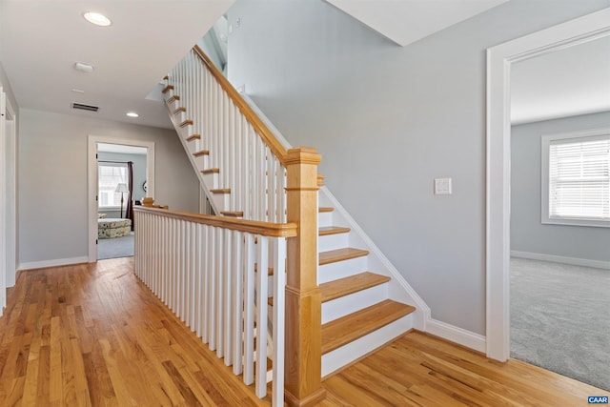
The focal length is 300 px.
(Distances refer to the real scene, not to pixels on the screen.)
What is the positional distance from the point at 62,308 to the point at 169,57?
8.05ft

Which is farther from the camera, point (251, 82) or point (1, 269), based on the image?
point (251, 82)

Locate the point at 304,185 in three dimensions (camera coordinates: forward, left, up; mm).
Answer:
(1435, 2, 87)

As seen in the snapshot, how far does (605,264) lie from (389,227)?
408 centimetres

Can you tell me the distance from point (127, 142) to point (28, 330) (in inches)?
140

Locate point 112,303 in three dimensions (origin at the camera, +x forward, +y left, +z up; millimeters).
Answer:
(2807, 1797, -937)

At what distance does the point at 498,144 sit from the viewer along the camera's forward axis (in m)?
1.85

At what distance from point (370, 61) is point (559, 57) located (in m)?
1.77

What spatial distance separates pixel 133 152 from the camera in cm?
943

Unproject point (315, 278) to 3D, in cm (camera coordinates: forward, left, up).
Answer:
(148, -5, -37)

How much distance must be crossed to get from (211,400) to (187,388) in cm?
18

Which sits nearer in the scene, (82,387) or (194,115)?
(82,387)

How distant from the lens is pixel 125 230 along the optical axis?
7852mm

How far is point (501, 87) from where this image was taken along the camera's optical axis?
1843 millimetres

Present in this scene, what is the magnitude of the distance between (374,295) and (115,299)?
245 cm

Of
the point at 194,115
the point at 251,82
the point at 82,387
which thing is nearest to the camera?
the point at 82,387

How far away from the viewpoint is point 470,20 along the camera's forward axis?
6.52ft

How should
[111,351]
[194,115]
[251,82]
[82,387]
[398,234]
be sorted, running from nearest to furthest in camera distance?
1. [82,387]
2. [111,351]
3. [398,234]
4. [194,115]
5. [251,82]

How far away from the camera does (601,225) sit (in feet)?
14.3

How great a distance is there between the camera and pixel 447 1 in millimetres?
1823

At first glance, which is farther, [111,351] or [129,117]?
[129,117]

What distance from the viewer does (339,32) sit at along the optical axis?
3012 mm

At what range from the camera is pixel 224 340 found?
1.79m
